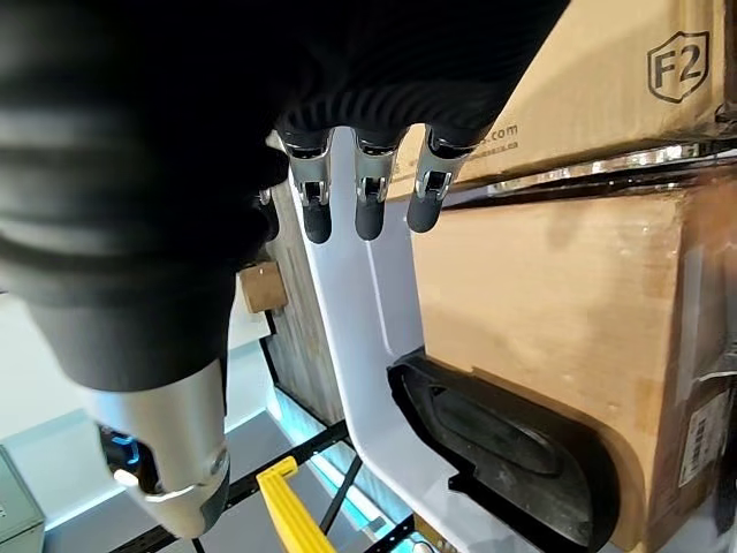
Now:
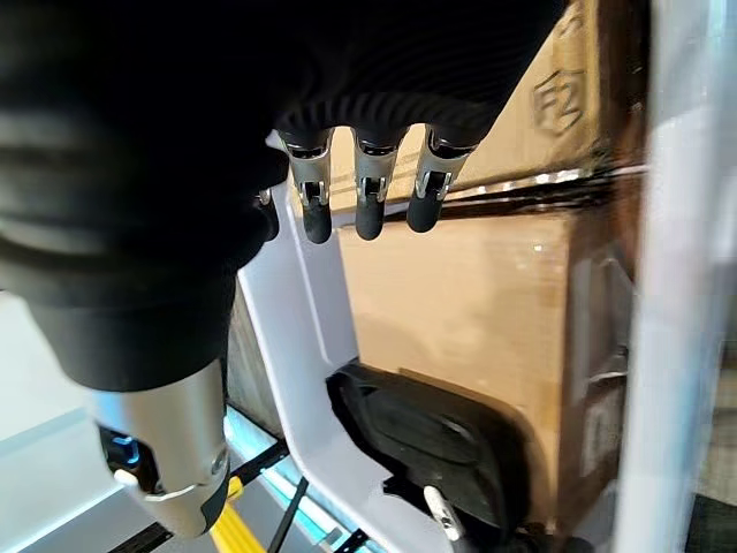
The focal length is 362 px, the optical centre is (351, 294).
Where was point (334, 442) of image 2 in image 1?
[395, 431]
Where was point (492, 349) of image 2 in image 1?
[580, 344]
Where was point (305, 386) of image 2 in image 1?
[365, 373]
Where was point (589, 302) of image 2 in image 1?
[702, 293]
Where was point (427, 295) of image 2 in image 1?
[505, 284]
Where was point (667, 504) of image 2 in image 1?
out of view
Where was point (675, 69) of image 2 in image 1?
out of view
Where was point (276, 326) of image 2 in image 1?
[343, 313]
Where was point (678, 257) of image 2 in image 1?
out of view
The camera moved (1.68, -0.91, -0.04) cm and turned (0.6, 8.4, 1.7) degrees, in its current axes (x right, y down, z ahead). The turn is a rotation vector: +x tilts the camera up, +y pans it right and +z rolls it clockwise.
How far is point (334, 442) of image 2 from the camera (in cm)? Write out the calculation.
In image 1: (395, 431)
Lens distortion: small
Without the rotation = (395, 431) rotated by (-0.6, -8.4, -1.7) degrees = (346, 434)
Parallax in x = 346 - 334 = 12 px
Pixels from centre = 346 - 351 = -5 px
Depth = (focal length * move right - pixels from centre * move ahead) / parallax = (362 * 1.68 - (-5) * (-0.04)) / 12 = (608.16 - 0.2) / 12 = 607.96 / 12 = 50.7 cm
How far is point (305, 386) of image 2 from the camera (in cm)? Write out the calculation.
In image 1: (365, 373)
Lens distortion: small
Without the rotation = (365, 373) rotated by (-0.6, -8.4, -1.7) degrees = (314, 378)
Parallax in x = 314 - 305 = 9 px, too small to triangulate
Estimated depth ~ 47.8 cm
